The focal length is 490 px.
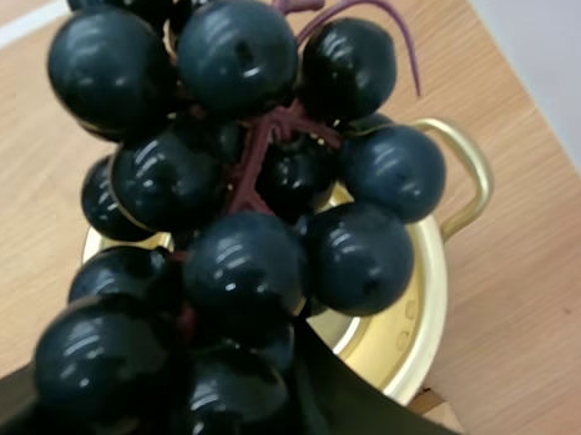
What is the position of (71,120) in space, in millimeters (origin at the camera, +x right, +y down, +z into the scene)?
(-137, -61, 291)

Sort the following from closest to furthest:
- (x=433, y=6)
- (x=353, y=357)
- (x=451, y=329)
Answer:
(x=353, y=357)
(x=451, y=329)
(x=433, y=6)

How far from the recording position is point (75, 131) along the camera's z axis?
290 mm

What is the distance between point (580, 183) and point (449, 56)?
11.3cm

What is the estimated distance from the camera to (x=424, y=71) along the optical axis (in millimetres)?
311

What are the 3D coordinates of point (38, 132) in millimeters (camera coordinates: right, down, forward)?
(-157, -53, 288)

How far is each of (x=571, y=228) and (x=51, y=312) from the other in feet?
1.043

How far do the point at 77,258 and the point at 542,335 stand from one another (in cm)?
28.1

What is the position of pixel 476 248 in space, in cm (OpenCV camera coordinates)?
(11.3, 1.9, 30.2)

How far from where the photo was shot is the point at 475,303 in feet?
0.977

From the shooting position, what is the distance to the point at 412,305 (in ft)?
0.730

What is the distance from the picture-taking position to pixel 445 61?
0.312 metres

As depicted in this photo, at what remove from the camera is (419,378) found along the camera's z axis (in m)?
0.215

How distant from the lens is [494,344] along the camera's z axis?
29.6 cm

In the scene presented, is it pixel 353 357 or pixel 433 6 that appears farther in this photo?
pixel 433 6

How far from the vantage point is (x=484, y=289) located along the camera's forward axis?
299mm

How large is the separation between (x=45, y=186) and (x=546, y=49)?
1.074 ft

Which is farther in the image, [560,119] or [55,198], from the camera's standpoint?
[560,119]

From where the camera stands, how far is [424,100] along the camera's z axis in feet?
1.014

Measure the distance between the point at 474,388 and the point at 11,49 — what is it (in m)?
0.353

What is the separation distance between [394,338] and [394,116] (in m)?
0.146

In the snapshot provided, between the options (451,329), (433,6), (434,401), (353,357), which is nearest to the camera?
(353,357)
